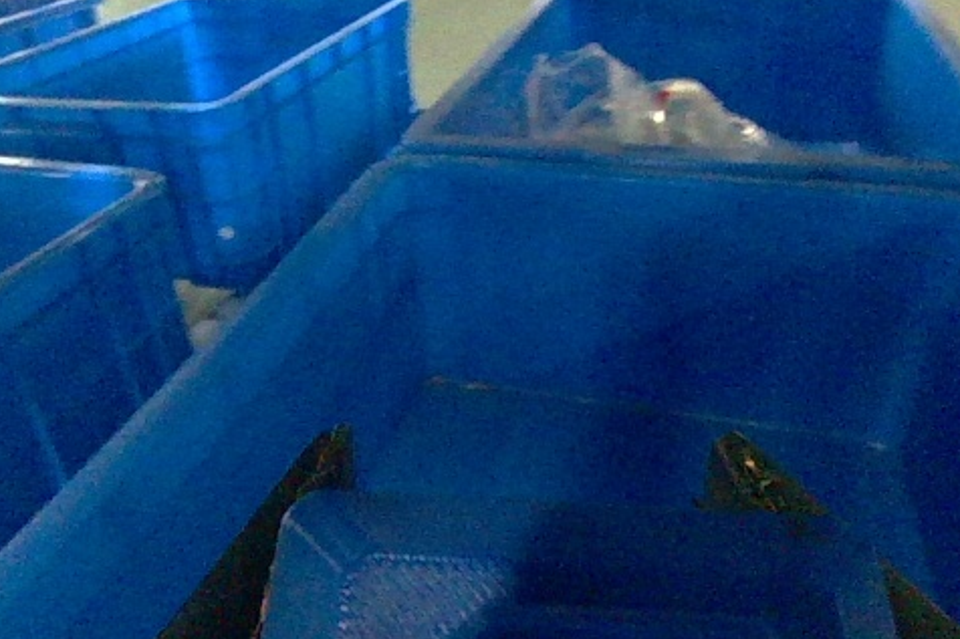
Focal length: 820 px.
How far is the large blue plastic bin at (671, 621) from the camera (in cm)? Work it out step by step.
Actual size ≈ 4.9 cm
Edges: (267, 621), (892, 621)
Apparent size = 892 − 267 = 625 px
Depth = focal length × actual size / apparent size = 820 × 4.9 / 625 = 6.4 cm
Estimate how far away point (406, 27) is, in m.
0.924
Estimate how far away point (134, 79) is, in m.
0.910
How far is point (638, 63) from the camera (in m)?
0.879
